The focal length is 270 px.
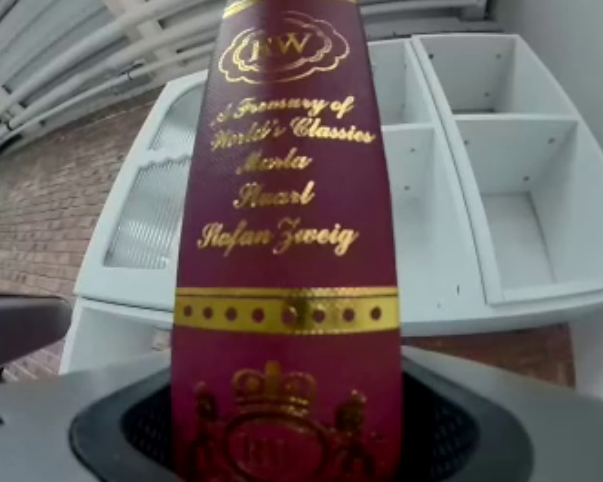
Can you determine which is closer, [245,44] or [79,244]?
[245,44]

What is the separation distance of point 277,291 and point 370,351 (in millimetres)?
30

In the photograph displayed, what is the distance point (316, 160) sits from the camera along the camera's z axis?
0.074m

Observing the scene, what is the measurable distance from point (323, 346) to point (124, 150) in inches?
59.94

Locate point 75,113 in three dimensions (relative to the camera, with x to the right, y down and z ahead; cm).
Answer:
(-178.7, -97.7, 165.1)

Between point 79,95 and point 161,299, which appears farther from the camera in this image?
point 79,95

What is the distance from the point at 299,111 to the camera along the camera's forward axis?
75 millimetres

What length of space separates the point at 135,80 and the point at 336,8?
1.918 m

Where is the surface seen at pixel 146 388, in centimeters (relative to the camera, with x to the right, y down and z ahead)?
(-4.4, 4.4, 6.9)

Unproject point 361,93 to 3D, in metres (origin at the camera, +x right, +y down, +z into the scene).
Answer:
(0.020, -0.048, 0.081)

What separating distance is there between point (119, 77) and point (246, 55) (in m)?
1.881

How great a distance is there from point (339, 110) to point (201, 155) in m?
0.045

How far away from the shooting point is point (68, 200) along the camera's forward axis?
116.4 cm

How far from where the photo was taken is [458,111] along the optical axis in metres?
0.702

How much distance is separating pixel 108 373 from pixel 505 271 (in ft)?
2.196

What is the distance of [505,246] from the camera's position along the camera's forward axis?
538mm

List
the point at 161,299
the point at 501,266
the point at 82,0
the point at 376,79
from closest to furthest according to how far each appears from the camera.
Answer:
the point at 161,299
the point at 501,266
the point at 376,79
the point at 82,0

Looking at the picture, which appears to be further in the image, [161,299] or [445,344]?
[445,344]

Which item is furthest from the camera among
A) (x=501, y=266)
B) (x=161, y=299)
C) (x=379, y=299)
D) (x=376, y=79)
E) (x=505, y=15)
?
(x=505, y=15)

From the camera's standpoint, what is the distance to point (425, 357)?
9.0 centimetres

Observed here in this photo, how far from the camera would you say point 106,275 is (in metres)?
0.442

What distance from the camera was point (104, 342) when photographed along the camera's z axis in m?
0.487

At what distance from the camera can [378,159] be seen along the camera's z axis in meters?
0.080
